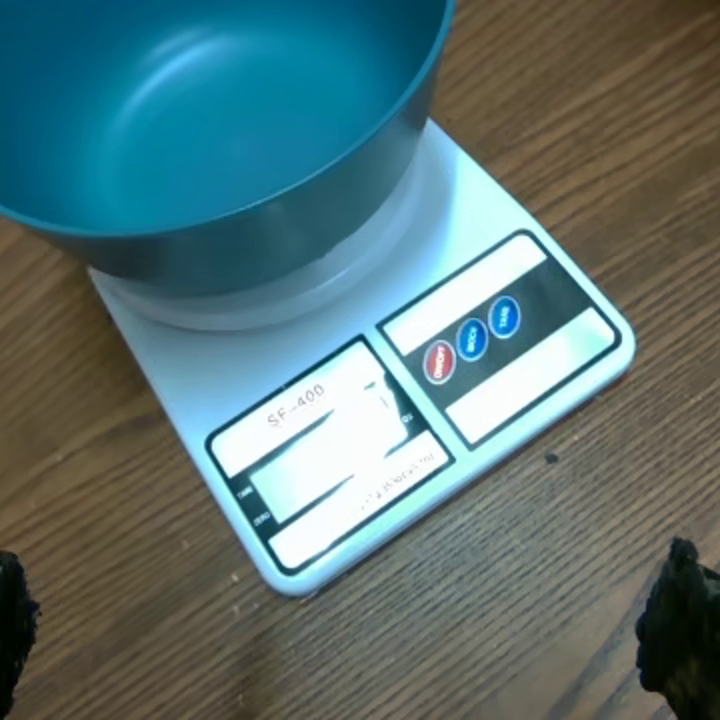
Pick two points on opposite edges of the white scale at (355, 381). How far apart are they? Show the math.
Physical span: about 15.1 cm
Edges: (183, 443), (538, 226)
Span in pixels = sqrt((538 - 183)^2 + (443 - 226)^2) = 416 px
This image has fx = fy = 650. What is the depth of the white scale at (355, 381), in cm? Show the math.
Depth = focal length * physical span / span in pixels = 650 * 15.1 / 416 = 23.6 cm
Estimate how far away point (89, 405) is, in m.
0.26
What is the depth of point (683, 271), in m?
0.25
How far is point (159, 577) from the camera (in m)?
0.23
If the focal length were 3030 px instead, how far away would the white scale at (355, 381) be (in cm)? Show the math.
Depth = focal length * physical span / span in pixels = 3030 * 15.1 / 416 = 110.0 cm
